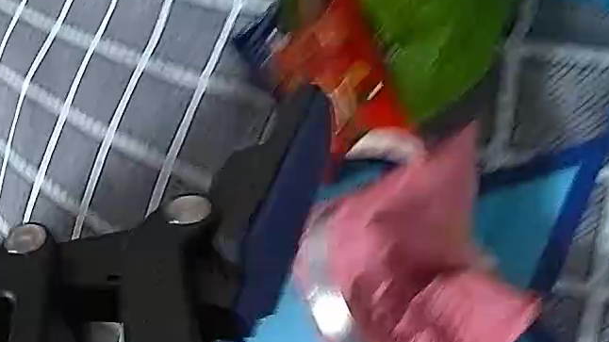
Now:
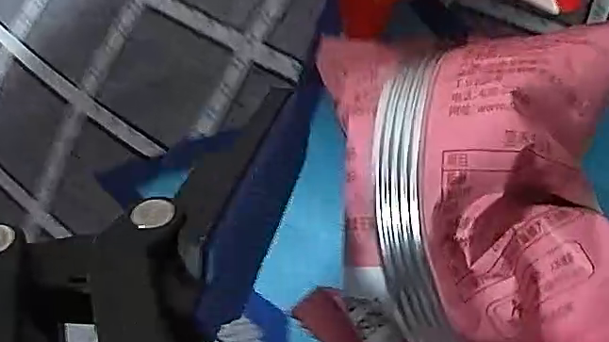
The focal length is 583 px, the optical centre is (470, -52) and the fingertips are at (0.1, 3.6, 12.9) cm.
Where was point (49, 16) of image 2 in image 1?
[105, 188]
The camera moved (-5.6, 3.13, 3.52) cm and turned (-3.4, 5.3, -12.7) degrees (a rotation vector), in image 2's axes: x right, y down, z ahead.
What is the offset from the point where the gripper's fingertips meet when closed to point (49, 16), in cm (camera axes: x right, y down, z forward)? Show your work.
Same point in image 1: (105, 188)
Lens distortion: too large to triangulate
Depth by eye ≈ 15.4 cm
Right of the camera ≈ -13.9 cm
Down from the camera ≈ 2.2 cm
From the fingertips = (right, down, depth) − fingertips = (-13.9, 2.2, 15.4) − (0.1, 3.6, 12.9) = (-14.0, -1.4, 2.5) cm
Between the fingers? no
